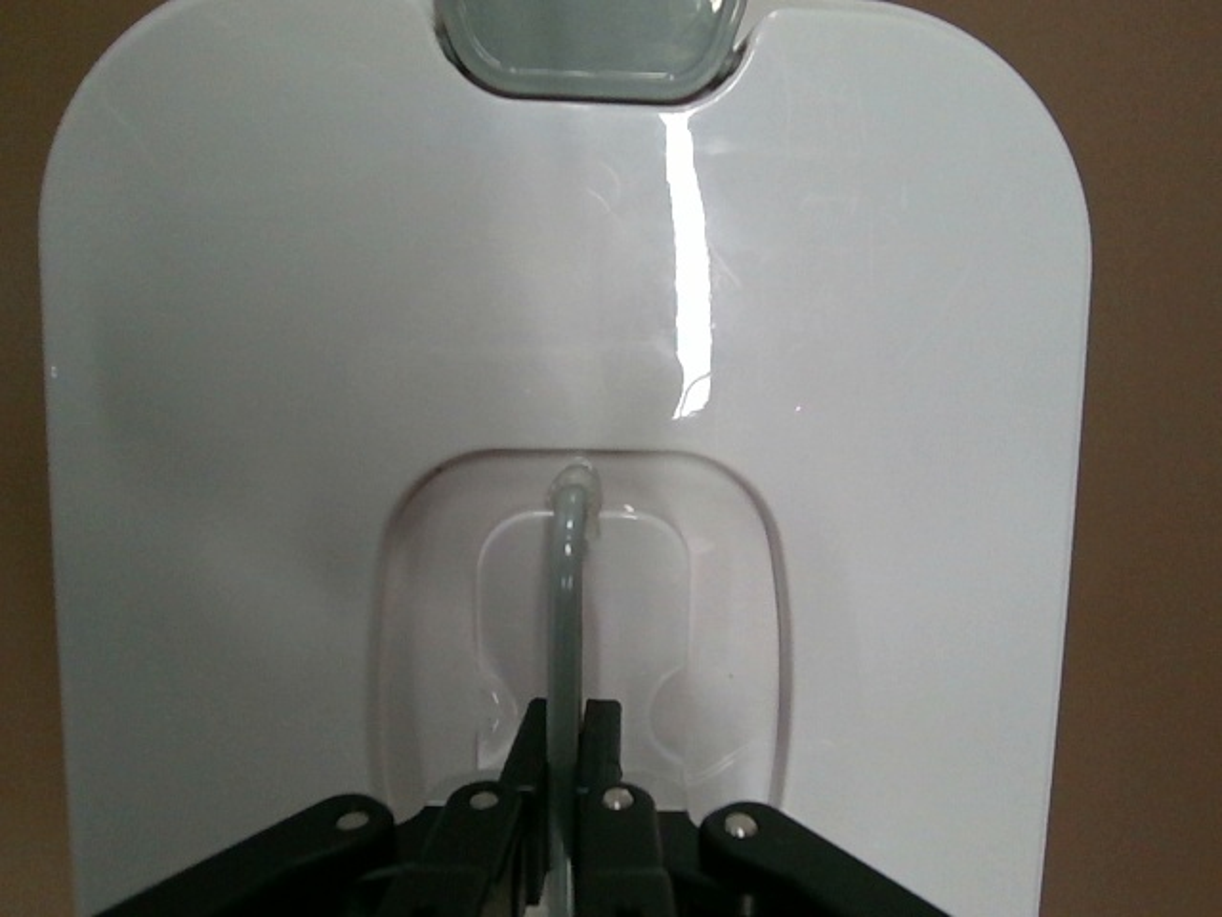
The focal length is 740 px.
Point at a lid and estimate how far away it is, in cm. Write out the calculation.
Pixel: (287, 383)
Edge pixels: (51, 454), (1078, 459)
Span in pixels = sqrt((1078 - 51)^2 + (459 - 454)^2) = 1027 px
Actual span: about 23.8 cm
Depth = focal length * actual span / span in pixels = 740 * 23.8 / 1027 = 17.1 cm
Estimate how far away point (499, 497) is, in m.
0.178
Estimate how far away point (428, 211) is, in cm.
16.6
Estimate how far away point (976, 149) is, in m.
0.165
